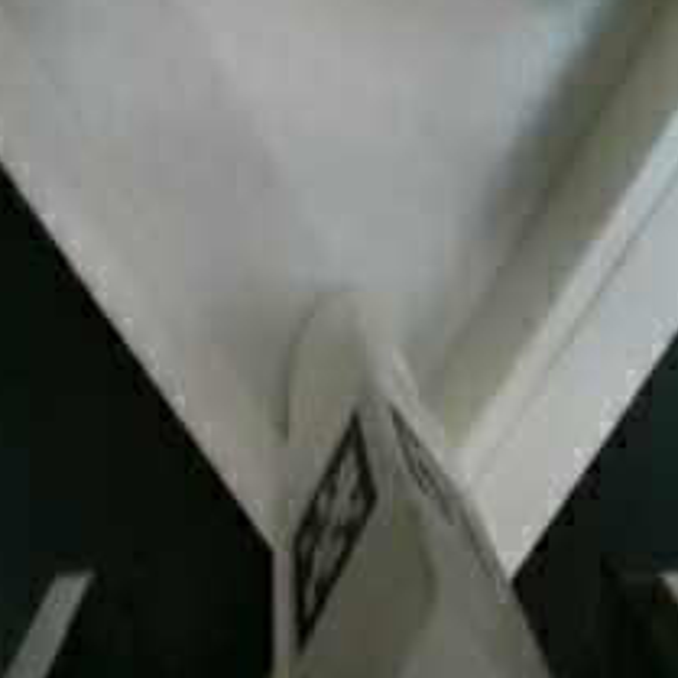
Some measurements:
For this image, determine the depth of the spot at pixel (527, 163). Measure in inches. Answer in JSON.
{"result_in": 5.7}
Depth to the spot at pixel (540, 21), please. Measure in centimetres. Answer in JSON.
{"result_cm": 13.8}
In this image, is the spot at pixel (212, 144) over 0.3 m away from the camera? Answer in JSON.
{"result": false}
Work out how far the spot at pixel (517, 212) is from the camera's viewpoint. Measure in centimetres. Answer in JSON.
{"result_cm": 14.7}
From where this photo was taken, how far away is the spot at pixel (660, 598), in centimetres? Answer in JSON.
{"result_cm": 7.4}
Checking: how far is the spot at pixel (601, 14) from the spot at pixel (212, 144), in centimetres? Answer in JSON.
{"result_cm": 10.7}
